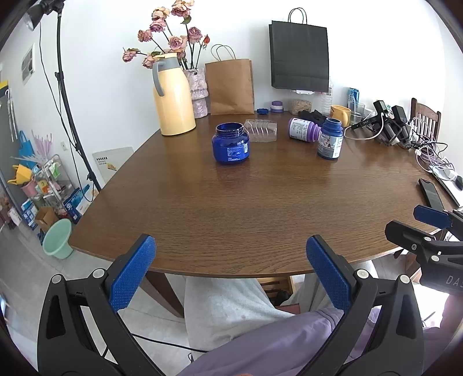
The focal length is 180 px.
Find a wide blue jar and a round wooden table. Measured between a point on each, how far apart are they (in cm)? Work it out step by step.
Wide blue jar: at (231, 143), depth ≈ 38.2 cm
Round wooden table: at (260, 208), depth ≈ 29.8 cm
Offset in the image plane ≈ 14.0 cm
Depth offset = 38.2 − 29.8 = 8.4 cm
Straight-line distance = √(offset in the image plane² + depth offset²) = √(14.0² + 8.4²) = 16.3 cm
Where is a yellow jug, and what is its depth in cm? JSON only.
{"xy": [173, 95], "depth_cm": 53.9}
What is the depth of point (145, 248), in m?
0.09
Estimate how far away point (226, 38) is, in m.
0.61
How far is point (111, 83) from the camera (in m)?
0.74
